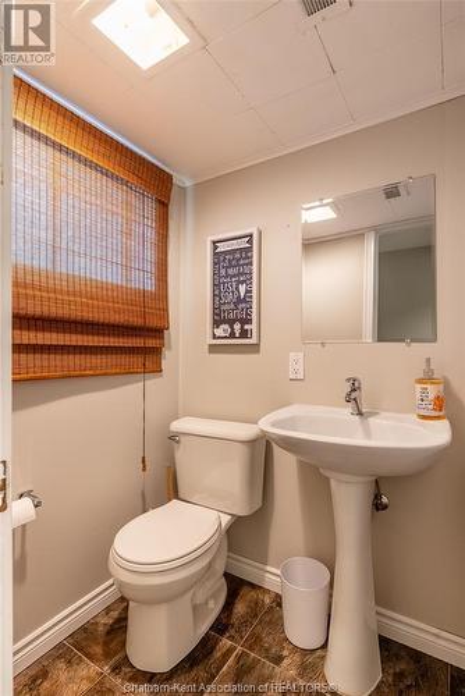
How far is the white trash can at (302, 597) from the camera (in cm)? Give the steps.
Endpoints: (305, 557), (305, 650)
True size ≈ 36.9 cm
Size in pixels = 650 - 557 = 93 px
Focal length ≈ 340 px
Depth = focal length · true size / size in pixels = 340 · 36.9 / 93 = 134.9 cm
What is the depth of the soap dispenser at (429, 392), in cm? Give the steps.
Endpoints: (428, 357), (431, 420)
True size ≈ 23.0 cm
Size in pixels = √((431 - 428)² + (420 - 357)²) = 63 px
Depth = focal length · true size / size in pixels = 340 · 23.0 / 63 = 124.1 cm
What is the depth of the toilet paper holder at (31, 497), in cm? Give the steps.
Endpoints: (20, 493), (42, 506)
True size ≈ 9.2 cm
Size in pixels = √((42 - 20)² + (506 - 493)²) = 26 px
Depth = focal length · true size / size in pixels = 340 · 9.2 / 26 = 120.3 cm
